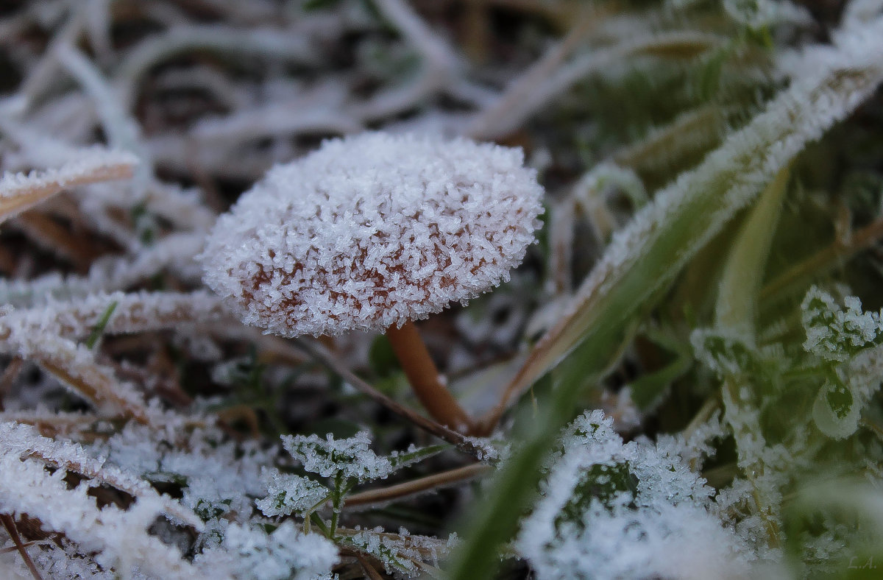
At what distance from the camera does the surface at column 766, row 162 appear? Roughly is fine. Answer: The camera is 6 centimeters from the surface at column 766, row 162.
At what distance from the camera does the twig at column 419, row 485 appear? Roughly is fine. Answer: The camera is 6 centimeters from the twig at column 419, row 485.
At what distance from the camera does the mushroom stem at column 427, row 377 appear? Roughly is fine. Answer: The camera is 6 centimeters from the mushroom stem at column 427, row 377.
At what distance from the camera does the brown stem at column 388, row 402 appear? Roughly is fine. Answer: The camera is 6 centimeters from the brown stem at column 388, row 402.
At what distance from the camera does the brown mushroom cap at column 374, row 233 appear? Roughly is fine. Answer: The camera is 5 centimeters from the brown mushroom cap at column 374, row 233.
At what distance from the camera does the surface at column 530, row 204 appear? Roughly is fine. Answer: The camera is 5 centimeters from the surface at column 530, row 204.
